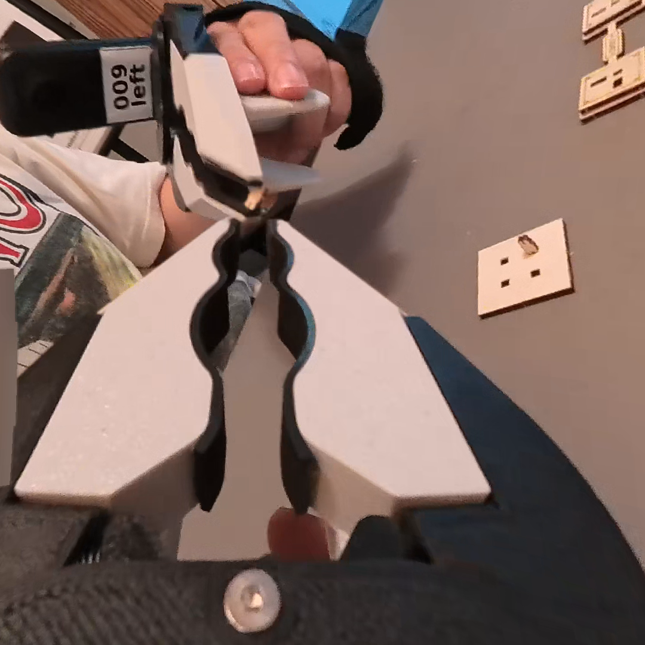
How much distance separates the camera from the tiny wooden peg located at <254, 202>? [mm]
148 millimeters
I need the actual distance from point <137, 438> to the tiny wooden peg located at <254, 202>, not the on-screen one. [mm]
96 millimeters
What's the z-distance of point <169, 9> from the camera? [mm]
184 millimeters
I need the actual distance from point <169, 9> to point <332, 232>, not the on-screen one. [mm]
167 millimeters
